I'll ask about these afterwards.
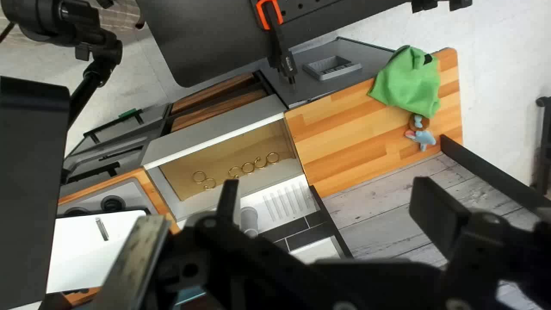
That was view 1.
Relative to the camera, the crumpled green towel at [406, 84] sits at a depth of 72.8 centimetres.
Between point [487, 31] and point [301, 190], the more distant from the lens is point [487, 31].
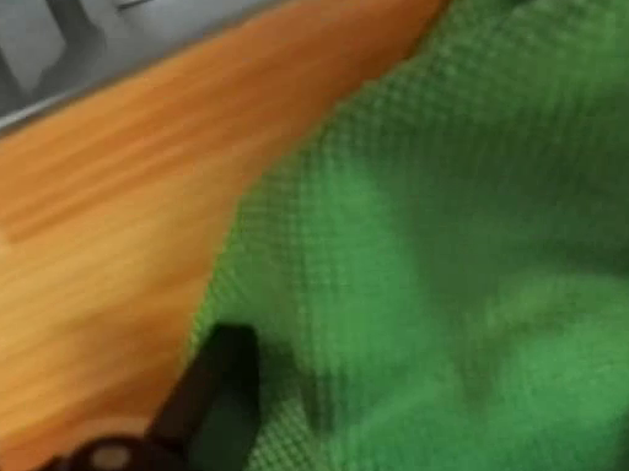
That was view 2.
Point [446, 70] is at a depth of 11.9 centimetres.
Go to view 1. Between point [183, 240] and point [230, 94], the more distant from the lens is point [230, 94].
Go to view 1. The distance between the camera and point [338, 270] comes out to 9.3 centimetres.
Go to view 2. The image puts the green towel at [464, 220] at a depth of 13.3 centimetres.
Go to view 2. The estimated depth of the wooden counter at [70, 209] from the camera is 14.5 centimetres.
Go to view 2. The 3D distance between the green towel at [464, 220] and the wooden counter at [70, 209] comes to 6.2 centimetres.
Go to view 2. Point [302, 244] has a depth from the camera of 13.1 centimetres.
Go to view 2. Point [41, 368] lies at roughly 15.6 centimetres from the camera.
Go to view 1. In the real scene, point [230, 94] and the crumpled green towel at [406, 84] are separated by 56.9 centimetres, point to point.
